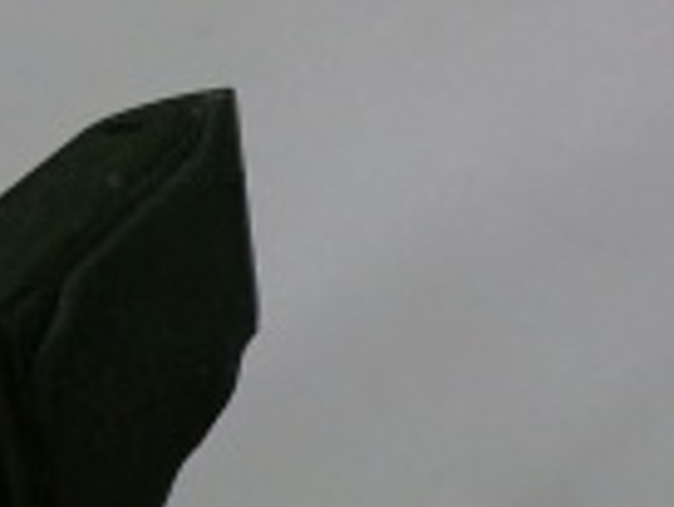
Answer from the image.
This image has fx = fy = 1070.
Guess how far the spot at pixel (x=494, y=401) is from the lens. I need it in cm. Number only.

27.5

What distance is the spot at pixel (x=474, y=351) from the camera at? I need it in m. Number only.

0.282

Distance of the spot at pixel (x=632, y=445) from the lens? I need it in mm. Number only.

265

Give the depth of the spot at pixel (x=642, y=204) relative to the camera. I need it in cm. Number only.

30.4

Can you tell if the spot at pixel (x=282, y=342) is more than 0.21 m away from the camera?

Yes

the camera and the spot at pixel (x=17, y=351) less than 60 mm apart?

No

